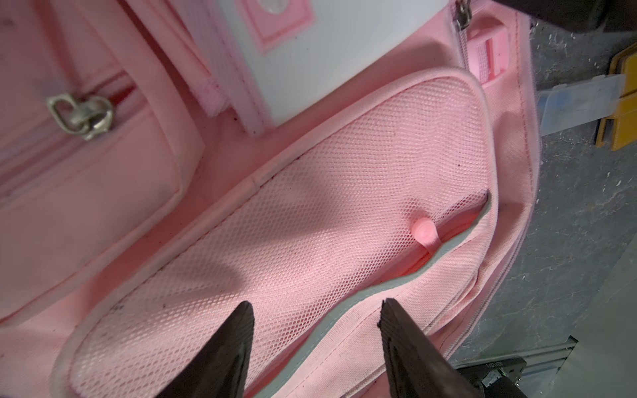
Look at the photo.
Input: Would lining up on the metal zip slider at pixel (x=87, y=122) mean heading right? Answer yes or no.
Output: no
Input: What is the remaining forward travel for the fingers to reach the metal zip slider at pixel (x=87, y=122)?
Output: 1.0 cm
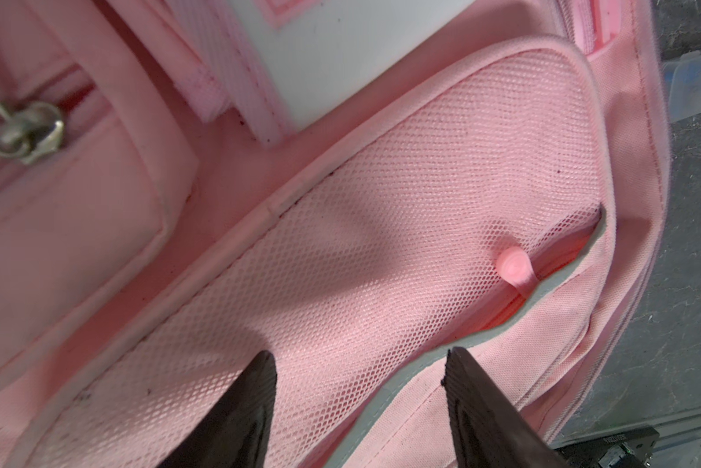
Input: Would lining up on the zip slider at pixel (x=29, y=139) mean heading right? Answer yes or no.
Output: no
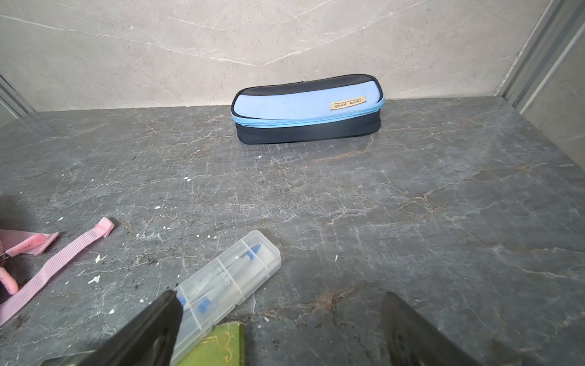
Input: Would lining up on the pink strap at pixel (x=59, y=260) mean heading right? Answer yes or no.
Output: no
